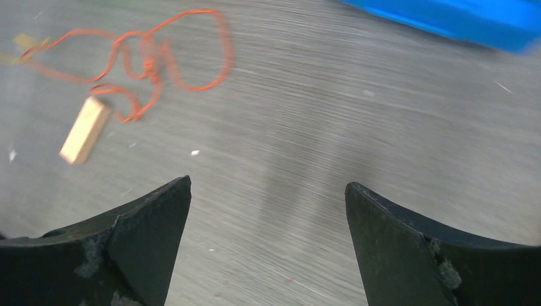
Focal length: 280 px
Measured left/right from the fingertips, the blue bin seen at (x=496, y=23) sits 13.7 centimeters right.
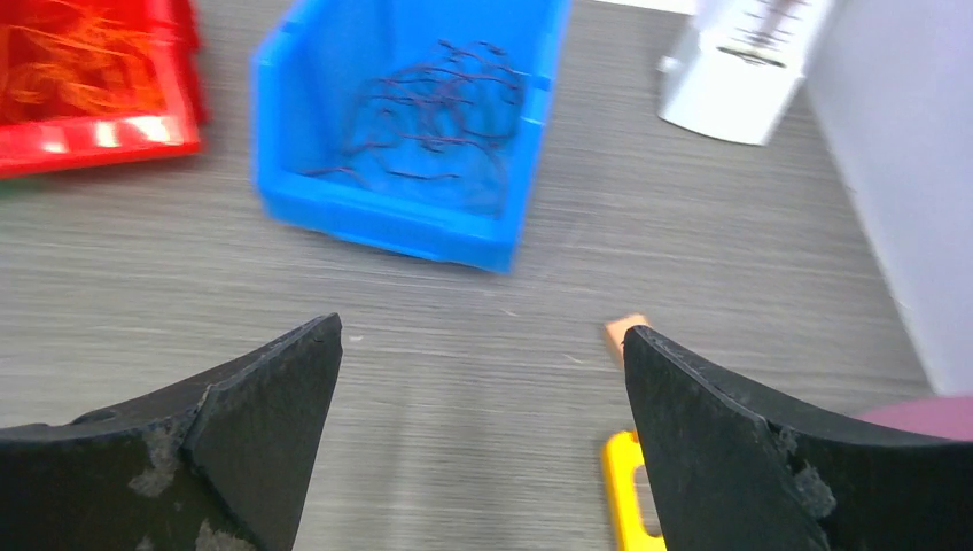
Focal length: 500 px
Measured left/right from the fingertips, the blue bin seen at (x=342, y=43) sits 9.5 centimeters left.
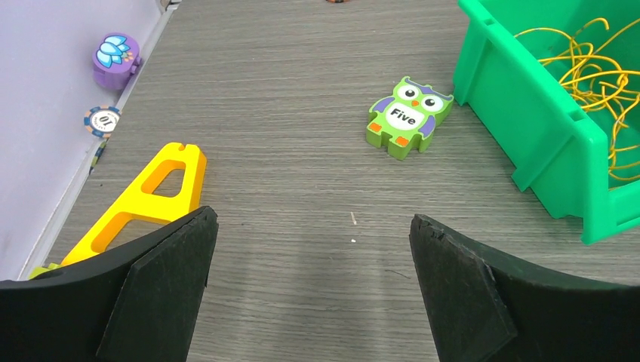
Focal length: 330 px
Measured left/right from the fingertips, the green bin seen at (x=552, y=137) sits 14.0 centimeters right.
